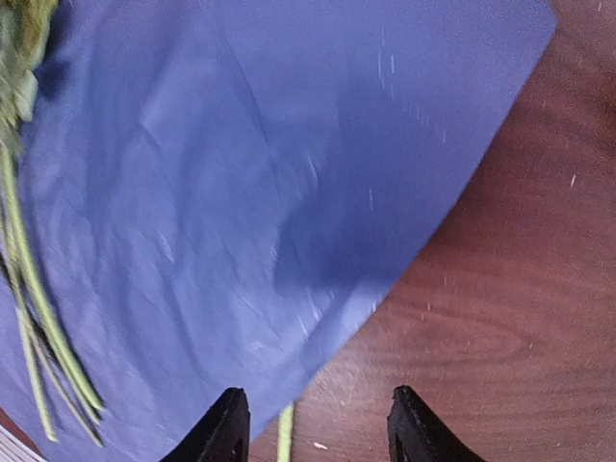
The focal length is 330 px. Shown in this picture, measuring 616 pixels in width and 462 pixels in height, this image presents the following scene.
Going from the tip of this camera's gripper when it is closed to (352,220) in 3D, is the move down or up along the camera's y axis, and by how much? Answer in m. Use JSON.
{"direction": "up", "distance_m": 0.059}

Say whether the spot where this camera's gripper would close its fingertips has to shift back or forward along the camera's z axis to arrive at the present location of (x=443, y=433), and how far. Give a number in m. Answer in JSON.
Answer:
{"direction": "back", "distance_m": 0.030}

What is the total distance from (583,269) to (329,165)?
0.18 meters

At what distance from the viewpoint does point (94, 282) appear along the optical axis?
18.1cm

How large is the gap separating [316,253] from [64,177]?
0.18 metres

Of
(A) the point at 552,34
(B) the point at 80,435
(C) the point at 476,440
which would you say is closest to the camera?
(A) the point at 552,34

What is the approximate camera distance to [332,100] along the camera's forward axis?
0.16 metres

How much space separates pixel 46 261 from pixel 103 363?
0.283ft

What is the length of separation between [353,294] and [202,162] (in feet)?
0.35

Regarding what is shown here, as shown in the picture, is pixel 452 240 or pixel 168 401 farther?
pixel 168 401

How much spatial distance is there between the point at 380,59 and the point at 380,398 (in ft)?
0.64

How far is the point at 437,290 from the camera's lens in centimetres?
16.8

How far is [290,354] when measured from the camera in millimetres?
175

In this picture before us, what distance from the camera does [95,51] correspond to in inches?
6.56

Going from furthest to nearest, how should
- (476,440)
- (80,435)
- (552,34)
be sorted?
(80,435) → (476,440) → (552,34)

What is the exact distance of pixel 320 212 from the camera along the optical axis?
16.4 cm

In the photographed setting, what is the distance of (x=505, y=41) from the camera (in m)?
0.15

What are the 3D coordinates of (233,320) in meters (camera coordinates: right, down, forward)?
(-0.045, 0.052, 0.177)

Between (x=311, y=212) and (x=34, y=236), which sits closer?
(x=311, y=212)

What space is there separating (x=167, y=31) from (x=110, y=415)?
27.9cm

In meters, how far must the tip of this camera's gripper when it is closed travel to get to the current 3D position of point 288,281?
0.08

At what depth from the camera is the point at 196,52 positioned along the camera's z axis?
16.1cm

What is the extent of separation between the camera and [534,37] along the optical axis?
0.487ft

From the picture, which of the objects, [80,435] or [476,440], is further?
[80,435]

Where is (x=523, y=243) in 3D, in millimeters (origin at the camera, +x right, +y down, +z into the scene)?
(122, 9, 162)

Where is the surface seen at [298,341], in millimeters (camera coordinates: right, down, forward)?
(-8, 62, 173)

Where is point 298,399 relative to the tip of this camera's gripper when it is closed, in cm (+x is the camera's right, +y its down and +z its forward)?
(-1.0, 4.9, 8.8)
